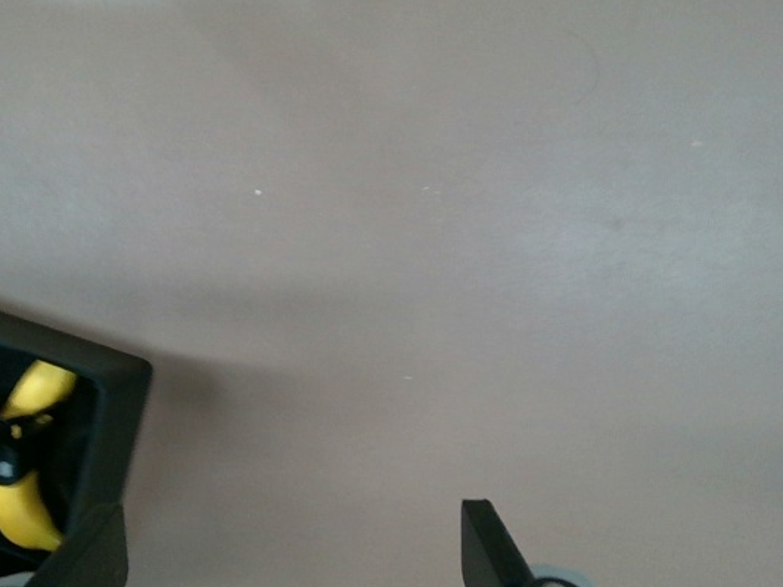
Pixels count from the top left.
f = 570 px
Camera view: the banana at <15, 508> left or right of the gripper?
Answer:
left
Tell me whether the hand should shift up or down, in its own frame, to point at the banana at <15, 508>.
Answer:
down
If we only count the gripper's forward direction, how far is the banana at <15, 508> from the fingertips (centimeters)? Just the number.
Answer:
28.1
